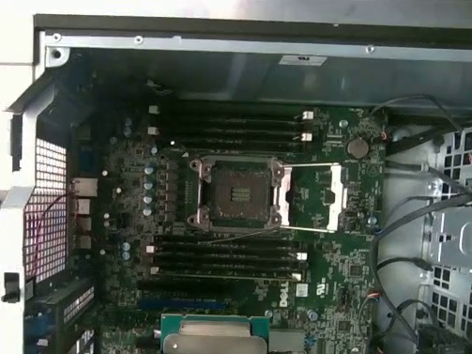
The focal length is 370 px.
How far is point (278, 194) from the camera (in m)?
0.368
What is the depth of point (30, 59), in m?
0.223
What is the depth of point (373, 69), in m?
0.266
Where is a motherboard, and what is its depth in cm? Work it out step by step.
Position in the image: (233, 207)
Opposite edges: (92, 243), (368, 253)
Span in the image = √((368 - 92)² + (253 - 243)²) = 276 px
True span ≈ 28.2 cm
Distance from the camera = focal length · true span / span in the image = 370 · 28.2 / 276 = 37.8 cm
